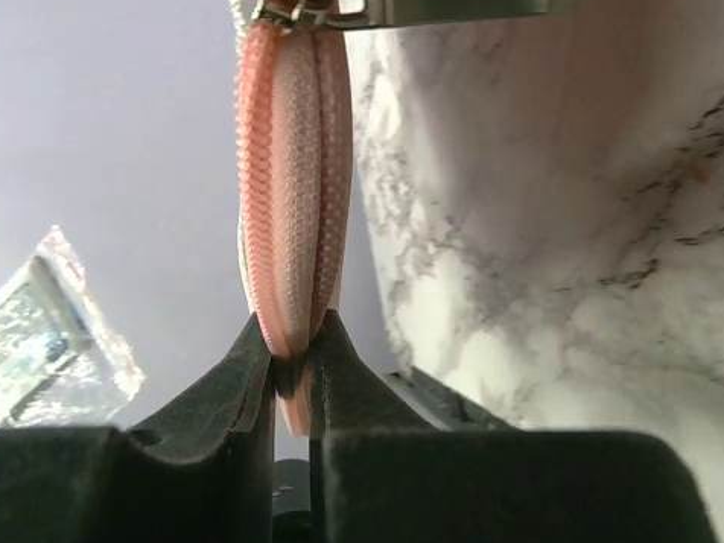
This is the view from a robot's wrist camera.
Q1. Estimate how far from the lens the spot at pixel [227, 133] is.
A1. 63.7 cm

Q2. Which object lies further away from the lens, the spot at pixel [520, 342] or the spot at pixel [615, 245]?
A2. the spot at pixel [520, 342]

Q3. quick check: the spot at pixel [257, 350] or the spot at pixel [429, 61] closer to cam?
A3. the spot at pixel [257, 350]

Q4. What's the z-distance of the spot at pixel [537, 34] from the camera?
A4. 19.1 cm

